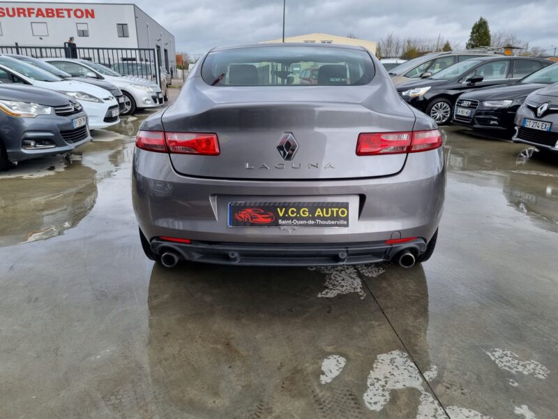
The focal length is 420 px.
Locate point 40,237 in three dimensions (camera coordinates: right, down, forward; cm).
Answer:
(-182, 22, 323)

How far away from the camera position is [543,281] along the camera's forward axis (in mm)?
2635

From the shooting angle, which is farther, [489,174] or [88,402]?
[489,174]

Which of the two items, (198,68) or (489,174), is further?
(489,174)

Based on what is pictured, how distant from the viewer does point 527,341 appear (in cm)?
205

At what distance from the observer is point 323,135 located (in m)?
1.91

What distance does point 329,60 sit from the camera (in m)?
2.78

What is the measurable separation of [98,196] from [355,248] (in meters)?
3.16

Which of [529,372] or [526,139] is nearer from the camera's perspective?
[529,372]

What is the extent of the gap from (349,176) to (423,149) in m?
0.43

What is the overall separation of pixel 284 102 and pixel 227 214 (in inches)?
23.0

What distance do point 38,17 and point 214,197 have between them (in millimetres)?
50180

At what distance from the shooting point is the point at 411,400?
5.53ft

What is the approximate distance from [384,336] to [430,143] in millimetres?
981

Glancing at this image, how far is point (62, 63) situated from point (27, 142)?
6730mm

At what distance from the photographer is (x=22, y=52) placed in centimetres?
1736

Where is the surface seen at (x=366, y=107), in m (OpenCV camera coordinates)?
(0.41, -0.48, 1.99)

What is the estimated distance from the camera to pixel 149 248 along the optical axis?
2.50 meters

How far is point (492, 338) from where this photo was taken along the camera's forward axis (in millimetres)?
2076

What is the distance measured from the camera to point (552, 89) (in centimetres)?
571

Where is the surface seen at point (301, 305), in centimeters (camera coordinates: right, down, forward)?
(13, 54, 237)

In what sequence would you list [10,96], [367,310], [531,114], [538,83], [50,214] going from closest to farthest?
[367,310]
[50,214]
[10,96]
[531,114]
[538,83]

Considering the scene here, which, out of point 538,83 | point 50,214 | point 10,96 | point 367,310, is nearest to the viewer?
point 367,310
